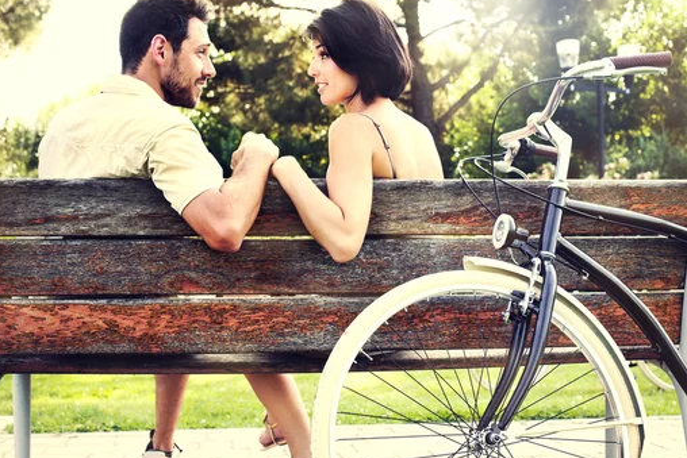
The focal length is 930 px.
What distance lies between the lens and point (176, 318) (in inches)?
97.3

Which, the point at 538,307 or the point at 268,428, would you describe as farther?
the point at 268,428

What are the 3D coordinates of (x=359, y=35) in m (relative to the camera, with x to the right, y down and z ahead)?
(0.05, -0.65, 3.11)

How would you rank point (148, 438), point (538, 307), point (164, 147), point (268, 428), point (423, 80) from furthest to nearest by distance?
point (423, 80)
point (148, 438)
point (268, 428)
point (164, 147)
point (538, 307)

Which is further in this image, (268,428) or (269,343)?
(268,428)

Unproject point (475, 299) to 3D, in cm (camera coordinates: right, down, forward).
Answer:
(37, 20, 257)

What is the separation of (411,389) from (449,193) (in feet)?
18.1

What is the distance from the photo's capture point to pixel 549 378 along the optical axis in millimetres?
8495

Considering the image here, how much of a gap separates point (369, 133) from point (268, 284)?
577 millimetres

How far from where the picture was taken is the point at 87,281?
8.01 ft

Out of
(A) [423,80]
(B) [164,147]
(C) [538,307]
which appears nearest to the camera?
(C) [538,307]

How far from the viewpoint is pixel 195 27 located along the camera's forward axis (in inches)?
139

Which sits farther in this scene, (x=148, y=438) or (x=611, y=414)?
(x=148, y=438)

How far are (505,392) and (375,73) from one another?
1356mm

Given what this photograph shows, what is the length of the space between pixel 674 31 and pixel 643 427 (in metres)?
28.2

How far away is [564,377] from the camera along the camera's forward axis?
8.58m

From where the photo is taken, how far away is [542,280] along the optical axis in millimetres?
2271

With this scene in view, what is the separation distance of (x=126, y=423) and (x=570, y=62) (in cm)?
788

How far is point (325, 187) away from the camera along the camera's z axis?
2.53m

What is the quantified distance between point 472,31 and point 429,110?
2.23 meters

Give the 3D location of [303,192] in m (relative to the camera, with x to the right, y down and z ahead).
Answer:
(-0.11, -0.10, 2.46)

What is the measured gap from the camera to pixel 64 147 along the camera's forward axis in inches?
118

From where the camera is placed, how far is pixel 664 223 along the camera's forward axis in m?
2.58
